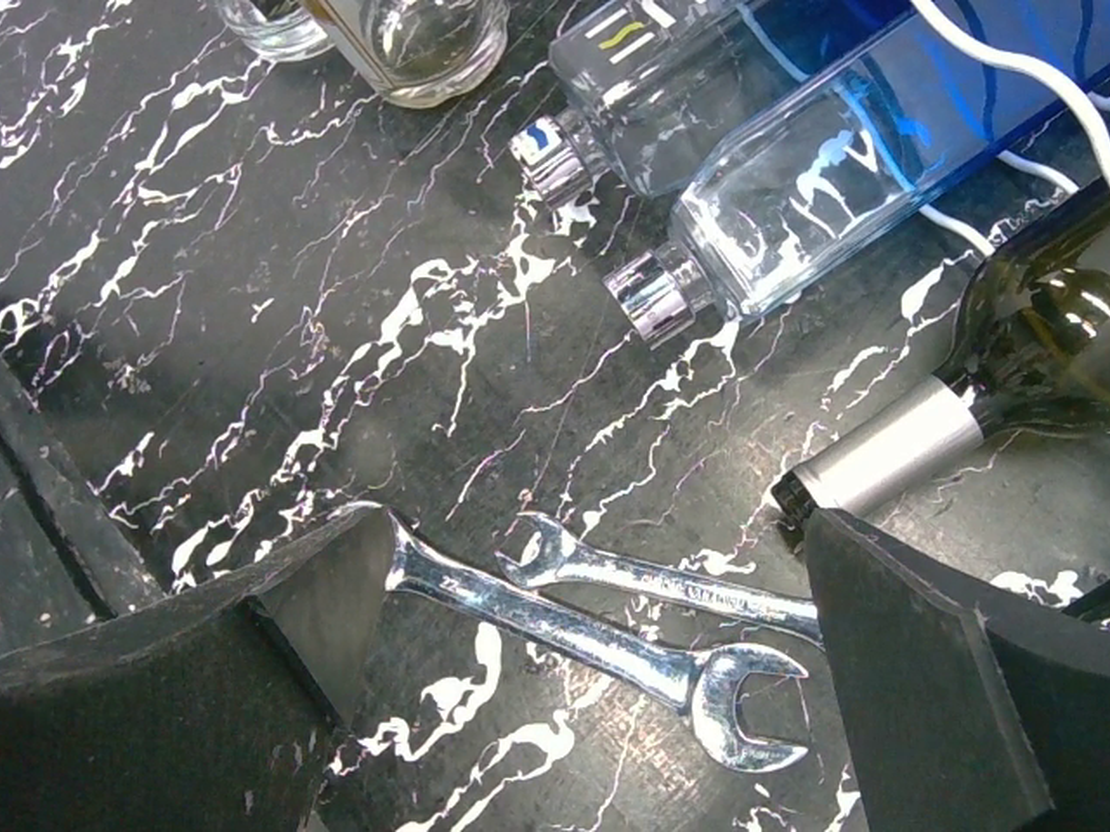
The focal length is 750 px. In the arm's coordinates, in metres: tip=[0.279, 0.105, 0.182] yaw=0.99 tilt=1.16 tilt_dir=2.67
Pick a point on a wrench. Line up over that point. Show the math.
Wrench: at (561, 559)
Going straight down, the gripper lands at: (695, 578)
Error right in the image ≈ -0.058 m
Error up in the image ≈ 0.010 m
Image right, in the arm's axes = (cos(yaw), sin(yaw)) = (cos(0.99), sin(0.99)) = (0.549, 0.836)
Image up, in the arm's axes = (-sin(yaw), cos(yaw)) = (-0.836, 0.549)
Move = error right × image right + error up × image up = -0.058 × (0.549, 0.836) + 0.010 × (-0.836, 0.549) = (-0.040, -0.043) m
Goal = tip + move = (0.279, 0.105) + (-0.040, -0.043) = (0.239, 0.062) m
Distance to move = √((-0.040)² + (-0.043)²) = 0.059 m
Lined up before the move (within 0.02 m)? 0.059 ≥ 0.02, so no
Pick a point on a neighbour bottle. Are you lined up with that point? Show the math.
Neighbour bottle: at (873, 139)
Going straight down, the gripper lands at: (695, 578)
Error right in the image ≈ 0.076 m
Error up in the image ≈ 0.142 m
Image right, in the arm's axes = (cos(yaw), sin(yaw)) = (cos(0.99), sin(0.99)) = (0.549, 0.836)
Image up, in the arm's axes = (-sin(yaw), cos(yaw)) = (-0.836, 0.549)
Move = error right × image right + error up × image up = 0.076 × (0.549, 0.836) + 0.142 × (-0.836, 0.549) = (-0.077, 0.141) m
Goal = tip + move = (0.279, 0.105) + (-0.077, 0.141) = (0.202, 0.246) m
Distance to move = √((-0.077)² + 0.141²) = 0.161 m
Lined up (within 0.02 m)? 0.161 ≥ 0.02, so no
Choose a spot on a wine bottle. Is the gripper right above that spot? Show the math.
Wine bottle: at (1093, 333)
Going straight down, the gripper lands at: (695, 578)
Error right in the image ≈ 0.134 m
Error up in the image ≈ 0.066 m
Image right, in the arm's axes = (cos(yaw), sin(yaw)) = (cos(0.99), sin(0.99)) = (0.549, 0.836)
Image up, in the arm's axes = (-sin(yaw), cos(yaw)) = (-0.836, 0.549)
Move = error right × image right + error up × image up = 0.134 × (0.549, 0.836) + 0.066 × (-0.836, 0.549) = (0.018, 0.148) m
Goal = tip + move = (0.279, 0.105) + (0.018, 0.148) = (0.297, 0.253) m
Distance to move = √(0.018² + 0.148²) = 0.149 m
Lined up (within 0.02 m)? 0.149 ≥ 0.02, so no
